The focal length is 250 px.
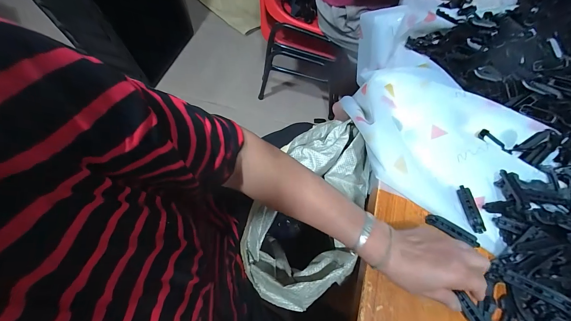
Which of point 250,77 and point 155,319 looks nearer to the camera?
point 155,319

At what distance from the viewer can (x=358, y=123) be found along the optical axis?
0.472 metres

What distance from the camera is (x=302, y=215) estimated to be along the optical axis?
12.90 inches

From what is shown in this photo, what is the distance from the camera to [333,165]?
1.820 ft

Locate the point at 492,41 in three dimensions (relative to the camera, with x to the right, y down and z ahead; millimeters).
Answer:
(401, -230, 488)

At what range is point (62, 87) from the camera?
16.3 centimetres

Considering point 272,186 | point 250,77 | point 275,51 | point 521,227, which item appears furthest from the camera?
point 250,77

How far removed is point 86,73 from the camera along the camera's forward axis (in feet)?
0.579

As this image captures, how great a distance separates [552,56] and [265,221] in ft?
2.017

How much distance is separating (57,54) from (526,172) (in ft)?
2.000

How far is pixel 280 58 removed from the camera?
94.2cm

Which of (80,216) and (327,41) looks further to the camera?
(327,41)

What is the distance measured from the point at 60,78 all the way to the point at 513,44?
0.667m

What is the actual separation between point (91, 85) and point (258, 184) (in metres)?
0.194

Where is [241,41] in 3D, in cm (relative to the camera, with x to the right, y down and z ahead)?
(-24.4, -66.8, 141.0)

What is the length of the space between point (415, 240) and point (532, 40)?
18.46 inches

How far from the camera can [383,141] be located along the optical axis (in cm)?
43.8

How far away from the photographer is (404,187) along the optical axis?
41.7cm

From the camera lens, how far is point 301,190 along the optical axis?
32.1 cm

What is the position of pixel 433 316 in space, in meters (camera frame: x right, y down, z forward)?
(0.203, 0.214, 0.346)

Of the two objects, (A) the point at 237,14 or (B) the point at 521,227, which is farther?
(A) the point at 237,14

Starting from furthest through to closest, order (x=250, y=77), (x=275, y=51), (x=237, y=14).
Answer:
(x=250, y=77), (x=237, y=14), (x=275, y=51)

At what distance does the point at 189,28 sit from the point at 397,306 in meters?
1.492
